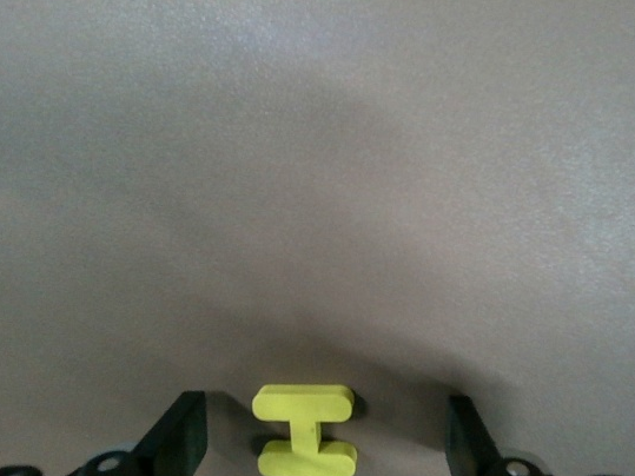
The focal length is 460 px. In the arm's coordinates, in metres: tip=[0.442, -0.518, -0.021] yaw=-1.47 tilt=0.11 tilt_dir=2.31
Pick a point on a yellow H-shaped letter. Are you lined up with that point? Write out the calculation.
Yellow H-shaped letter: pixel (302, 456)
Where the gripper would land: (326, 421)
Error right in the image ≈ -0.004 m
Error up in the image ≈ 0.000 m
Image right, in the arm's axes = (cos(yaw), sin(yaw)) = (cos(-1.47), sin(-1.47)) = (0.101, -0.995)
Image up, in the arm's axes = (-sin(yaw), cos(yaw)) = (0.995, 0.101)
Move = error right * image right + error up * image up = -0.004 * (0.101, -0.995) + 0.000 * (0.995, 0.101) = (0.000, 0.004) m
Goal = tip + move = (0.442, -0.518) + (0.000, 0.004) = (0.442, -0.514) m
Length of the move = sqrt(0.000^2 + 0.004^2) = 0.004 m
Lined up (within 0.02 m)? 0.004 < 0.02, so yes
